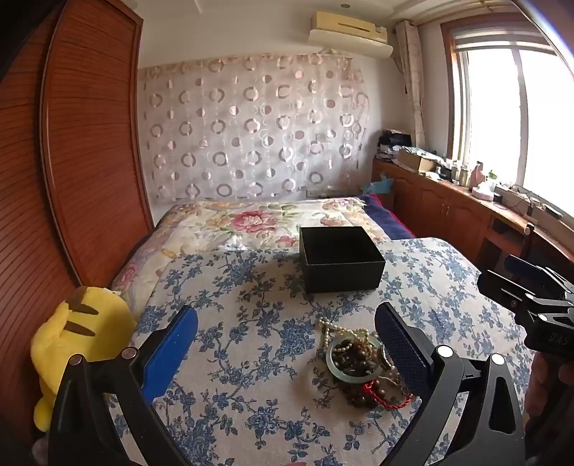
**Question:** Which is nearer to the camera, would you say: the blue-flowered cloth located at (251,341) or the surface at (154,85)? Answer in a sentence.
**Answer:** Comparing the blue-flowered cloth located at (251,341) with the surface at (154,85), the nearer to the camera is the blue-flowered cloth located at (251,341).

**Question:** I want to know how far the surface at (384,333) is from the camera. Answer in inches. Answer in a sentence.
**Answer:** The camera is separated from the surface at (384,333) by 3.7 inches.

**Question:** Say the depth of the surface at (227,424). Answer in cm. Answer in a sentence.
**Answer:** The surface at (227,424) appears at a camera distance of 16.6 centimeters.

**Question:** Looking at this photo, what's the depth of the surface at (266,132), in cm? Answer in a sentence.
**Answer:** The z-distance from the camera to the surface at (266,132) is 192.1 centimeters.

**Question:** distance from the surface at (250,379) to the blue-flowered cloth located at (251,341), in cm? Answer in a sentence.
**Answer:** In the real scene, the surface at (250,379) and the blue-flowered cloth located at (251,341) are separated by 5.8 centimeters, point to point.

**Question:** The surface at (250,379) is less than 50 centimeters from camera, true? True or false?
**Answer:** true

